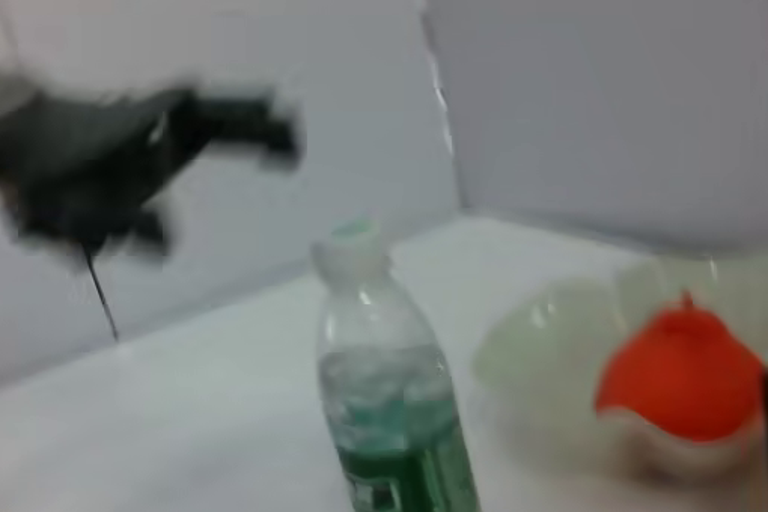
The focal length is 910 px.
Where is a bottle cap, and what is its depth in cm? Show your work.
Pixel: (353, 256)
Opposite edges: (316, 265), (384, 242)
Size in the image = sqrt((384 - 316)**2 + (265 - 242)**2) = 72 px
Physical size ~ 3.1 cm
Depth = focal length * physical size / size in the image = 910 * 3.1 / 72 = 39.2 cm
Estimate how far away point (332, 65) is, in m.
0.919
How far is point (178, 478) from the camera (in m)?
0.603
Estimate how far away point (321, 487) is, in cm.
54.7
